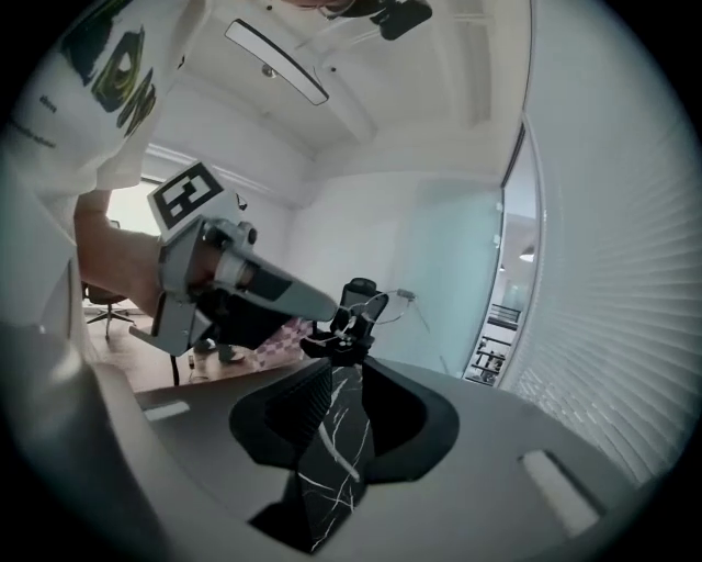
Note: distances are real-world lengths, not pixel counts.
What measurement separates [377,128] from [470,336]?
308.1 centimetres

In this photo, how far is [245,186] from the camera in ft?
6.93

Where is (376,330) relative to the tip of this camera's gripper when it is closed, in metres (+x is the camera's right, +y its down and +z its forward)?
(0.312, 0.594, 1.843)

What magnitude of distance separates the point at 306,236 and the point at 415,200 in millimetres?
1759

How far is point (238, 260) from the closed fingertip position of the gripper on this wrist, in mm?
108

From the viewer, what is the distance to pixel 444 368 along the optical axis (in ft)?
5.07

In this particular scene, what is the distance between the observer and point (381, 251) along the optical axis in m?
1.95

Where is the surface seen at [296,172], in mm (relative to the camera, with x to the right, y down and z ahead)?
(-969, -1850, 2568)

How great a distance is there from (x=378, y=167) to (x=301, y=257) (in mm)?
1832

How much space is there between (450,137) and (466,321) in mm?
2173

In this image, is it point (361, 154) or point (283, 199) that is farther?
point (283, 199)

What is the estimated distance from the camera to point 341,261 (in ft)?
7.41

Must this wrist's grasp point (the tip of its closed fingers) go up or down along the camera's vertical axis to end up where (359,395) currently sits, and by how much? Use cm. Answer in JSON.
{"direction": "down", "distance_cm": 38.8}

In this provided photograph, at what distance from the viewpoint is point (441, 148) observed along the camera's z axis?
1.57 m

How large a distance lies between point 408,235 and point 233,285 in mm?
1878

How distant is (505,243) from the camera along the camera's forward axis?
1276 millimetres

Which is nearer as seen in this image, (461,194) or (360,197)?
(461,194)

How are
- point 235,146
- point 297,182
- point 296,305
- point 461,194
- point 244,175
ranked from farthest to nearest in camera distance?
1. point 297,182
2. point 244,175
3. point 235,146
4. point 461,194
5. point 296,305

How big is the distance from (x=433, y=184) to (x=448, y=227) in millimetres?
537

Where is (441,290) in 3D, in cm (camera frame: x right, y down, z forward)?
(93.0, 13.1, 159.4)

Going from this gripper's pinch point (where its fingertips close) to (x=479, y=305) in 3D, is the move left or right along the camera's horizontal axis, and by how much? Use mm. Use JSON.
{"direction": "right", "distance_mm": 1285}

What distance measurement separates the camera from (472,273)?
1443 millimetres

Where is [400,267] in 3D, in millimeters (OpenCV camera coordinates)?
(554, -117, 1822)

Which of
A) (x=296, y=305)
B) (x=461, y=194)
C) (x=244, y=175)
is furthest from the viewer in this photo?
(x=244, y=175)

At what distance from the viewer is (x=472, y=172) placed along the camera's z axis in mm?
1398

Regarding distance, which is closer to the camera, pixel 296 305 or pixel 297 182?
pixel 296 305

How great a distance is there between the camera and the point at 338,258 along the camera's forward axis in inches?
90.07
